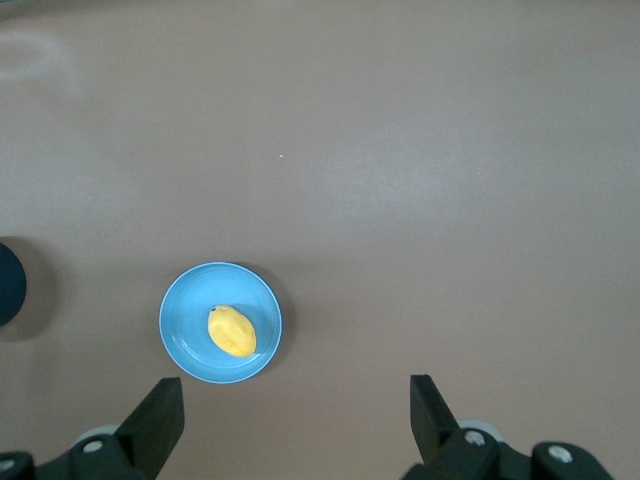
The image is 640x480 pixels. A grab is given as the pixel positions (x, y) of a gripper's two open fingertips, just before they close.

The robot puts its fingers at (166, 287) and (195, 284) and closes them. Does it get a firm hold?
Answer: No

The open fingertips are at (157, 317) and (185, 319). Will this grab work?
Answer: Yes

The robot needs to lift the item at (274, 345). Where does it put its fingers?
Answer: [[170, 365], [194, 344]]

